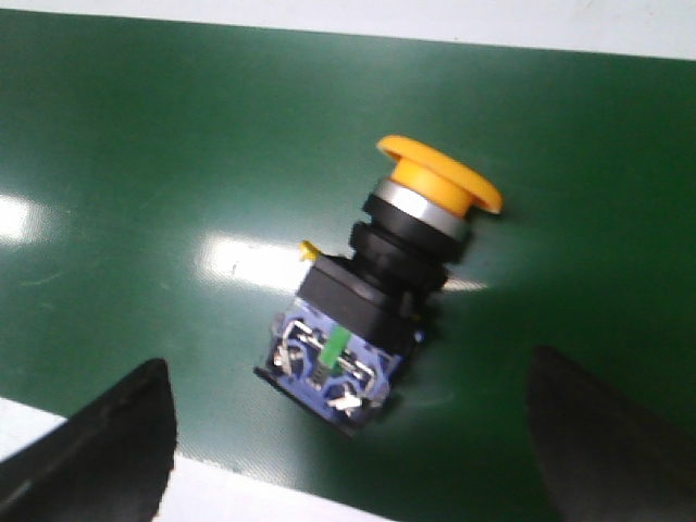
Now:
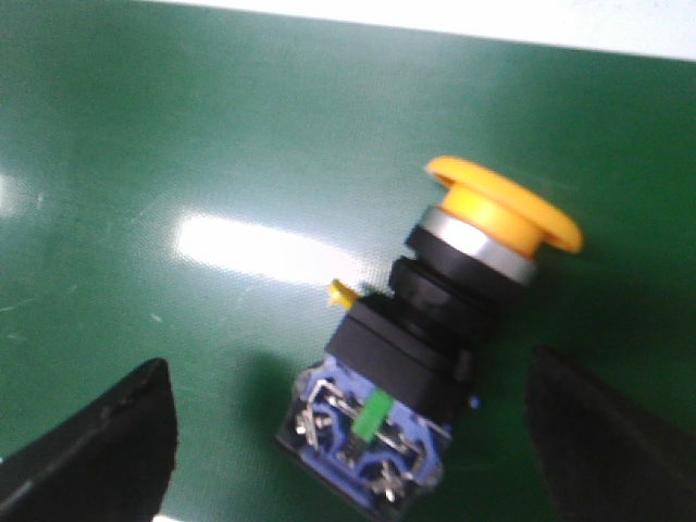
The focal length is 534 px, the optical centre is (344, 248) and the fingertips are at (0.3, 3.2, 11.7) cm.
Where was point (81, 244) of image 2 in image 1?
[101, 226]
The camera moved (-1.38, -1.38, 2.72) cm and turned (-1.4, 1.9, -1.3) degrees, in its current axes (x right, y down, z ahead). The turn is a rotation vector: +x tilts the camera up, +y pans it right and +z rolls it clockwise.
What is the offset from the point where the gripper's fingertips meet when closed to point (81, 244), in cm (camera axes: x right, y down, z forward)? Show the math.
Match in image 1: (101, 226)
Lens distortion: small
Corrected for the turn = (101, 226) rotated by (1.4, -1.9, 1.3) degrees = (80, 207)
Disparity in y = 207 - 244 = -37 px
Pixels from centre = 207 - 248 = -41 px
Depth = (focal length * move down - pixels from centre * move ahead) / disparity = (534 * (-1.38) - (-41) * 2.72) / (-37) = (-736.92 - (-111.52)) / (-37) = -625.4 / (-37) = 16.9 cm
Right of the camera = (x - centre x) * depth / focal length = (81 - 344) * 16.9 / 534 = -8.3 cm
Down from the camera = (y - centre y) * depth / focal length = (244 - 248) * 16.9 / 534 = -0.1 cm
Offset = (right, down, depth) - fingertips = (-8.3, -0.1, 16.9) - (0.3, 3.2, 11.7) = (-8.6, -3.3, 5.2) cm
Between the fingers? no
